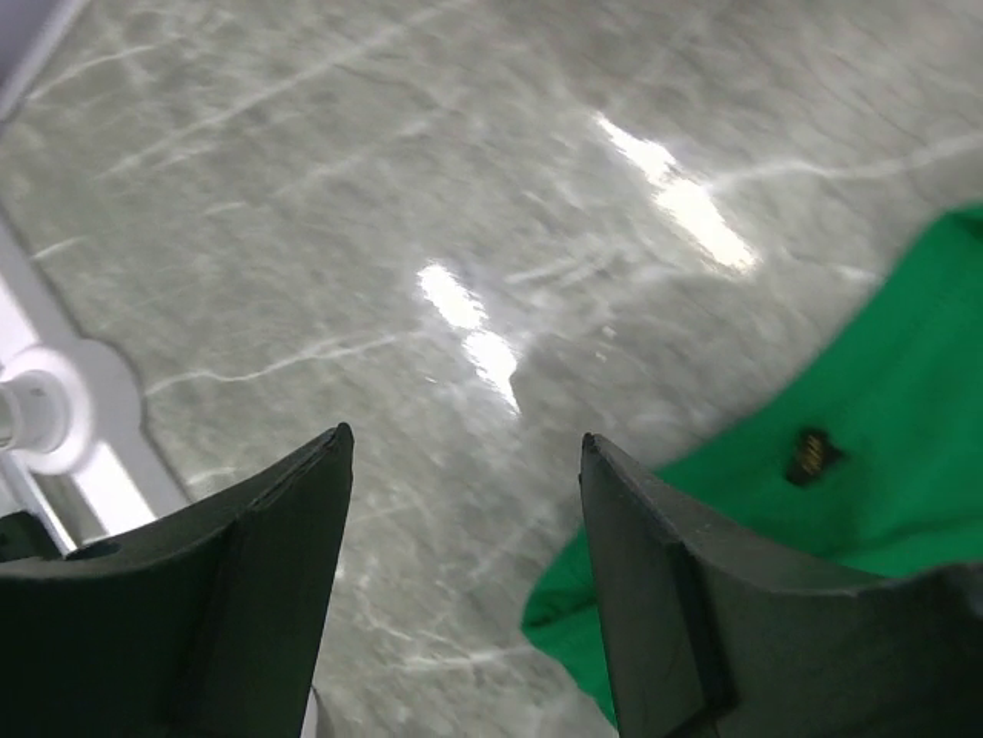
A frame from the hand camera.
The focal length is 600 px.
In the approach direction, what's the distance between the fingertips and the green t-shirt located at [860, 446]?
0.018m
How far to the left or right of where the gripper is pointing is the green t-shirt located at [860, 446]?
A) 0.119m to the right
B) 0.119m to the left
A
